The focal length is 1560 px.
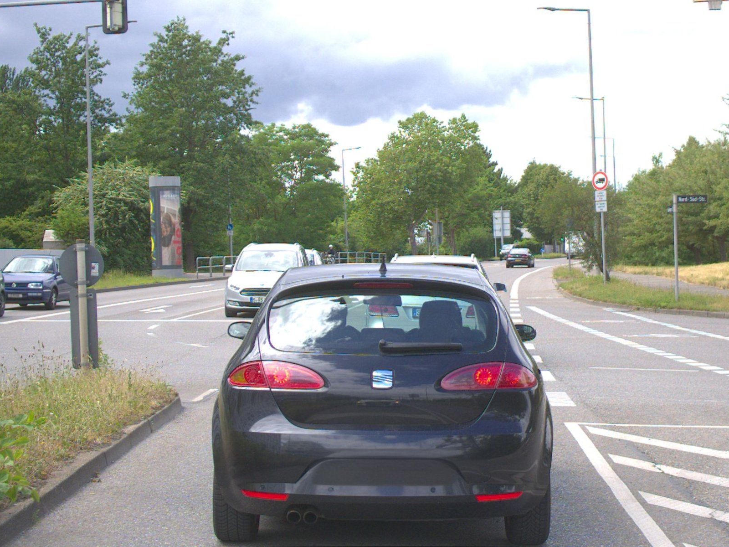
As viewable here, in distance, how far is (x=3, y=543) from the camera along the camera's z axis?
774 centimetres

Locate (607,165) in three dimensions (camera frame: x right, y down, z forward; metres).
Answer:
(8.94, -3.96, 57.36)

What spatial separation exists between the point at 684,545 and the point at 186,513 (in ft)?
9.49

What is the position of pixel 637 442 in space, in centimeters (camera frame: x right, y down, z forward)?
(221, 136, 1264)

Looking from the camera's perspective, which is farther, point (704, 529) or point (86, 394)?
point (86, 394)

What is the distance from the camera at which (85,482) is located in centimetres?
972

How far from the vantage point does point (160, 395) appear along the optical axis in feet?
45.7

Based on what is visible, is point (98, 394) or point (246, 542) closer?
point (246, 542)

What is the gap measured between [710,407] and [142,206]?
203 feet

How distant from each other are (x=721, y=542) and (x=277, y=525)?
2.59 m

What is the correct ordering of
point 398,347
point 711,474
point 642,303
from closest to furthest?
point 398,347 → point 711,474 → point 642,303

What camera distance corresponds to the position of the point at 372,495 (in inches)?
280

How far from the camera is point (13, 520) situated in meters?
7.70

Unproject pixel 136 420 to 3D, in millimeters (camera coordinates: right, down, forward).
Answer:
(-1826, 1173, 12542)

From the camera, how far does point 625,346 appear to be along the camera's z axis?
83.6ft

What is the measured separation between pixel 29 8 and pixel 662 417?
53.9 feet

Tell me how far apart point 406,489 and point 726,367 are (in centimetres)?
1433

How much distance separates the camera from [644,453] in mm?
12036

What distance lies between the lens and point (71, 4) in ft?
89.4

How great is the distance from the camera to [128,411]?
12614 millimetres

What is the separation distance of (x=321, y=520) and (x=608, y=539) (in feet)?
6.56

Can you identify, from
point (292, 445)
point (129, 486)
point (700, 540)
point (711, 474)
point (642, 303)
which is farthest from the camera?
point (642, 303)
